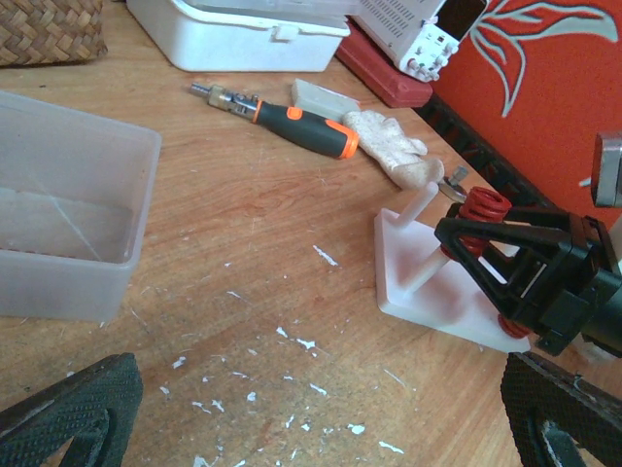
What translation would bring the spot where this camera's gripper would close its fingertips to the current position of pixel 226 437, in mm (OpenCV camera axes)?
(-53, 81, 120)

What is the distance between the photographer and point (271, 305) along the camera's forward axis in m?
0.285

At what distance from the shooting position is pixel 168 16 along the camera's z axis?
0.390 meters

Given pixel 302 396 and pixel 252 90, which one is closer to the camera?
pixel 302 396

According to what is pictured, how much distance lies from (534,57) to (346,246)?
479 mm

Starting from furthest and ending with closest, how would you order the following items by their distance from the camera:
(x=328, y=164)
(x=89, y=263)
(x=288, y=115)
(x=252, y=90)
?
(x=252, y=90)
(x=328, y=164)
(x=288, y=115)
(x=89, y=263)

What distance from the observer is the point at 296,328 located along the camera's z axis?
0.281 metres

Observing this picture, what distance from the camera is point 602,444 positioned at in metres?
0.062

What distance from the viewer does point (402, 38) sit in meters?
0.578

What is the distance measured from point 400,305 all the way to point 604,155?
176 millimetres

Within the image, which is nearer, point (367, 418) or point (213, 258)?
point (367, 418)

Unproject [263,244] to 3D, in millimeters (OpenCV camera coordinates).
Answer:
(-45, 5, 318)

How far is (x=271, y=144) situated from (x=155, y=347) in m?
0.252

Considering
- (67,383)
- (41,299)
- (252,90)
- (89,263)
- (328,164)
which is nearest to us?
(67,383)

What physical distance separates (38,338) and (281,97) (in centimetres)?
37.7

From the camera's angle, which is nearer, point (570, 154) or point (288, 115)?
point (288, 115)

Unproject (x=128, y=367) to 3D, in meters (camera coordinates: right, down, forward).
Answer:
(-0.046, 0.031, 0.092)

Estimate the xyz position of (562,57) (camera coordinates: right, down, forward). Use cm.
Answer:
(36.5, -26.9, 55.9)

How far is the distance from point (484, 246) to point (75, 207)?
0.958 ft

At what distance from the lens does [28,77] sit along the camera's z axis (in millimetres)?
321

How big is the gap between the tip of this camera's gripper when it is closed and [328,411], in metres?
0.176

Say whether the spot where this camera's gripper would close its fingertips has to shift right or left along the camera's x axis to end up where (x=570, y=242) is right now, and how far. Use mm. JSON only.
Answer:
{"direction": "right", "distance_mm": 147}

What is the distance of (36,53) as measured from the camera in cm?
31.0

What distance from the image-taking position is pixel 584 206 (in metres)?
0.589

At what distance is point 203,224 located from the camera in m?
0.305

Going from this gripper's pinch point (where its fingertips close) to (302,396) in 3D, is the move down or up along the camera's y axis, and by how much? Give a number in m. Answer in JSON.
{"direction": "down", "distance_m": 0.071}

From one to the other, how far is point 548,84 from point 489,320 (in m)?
0.432
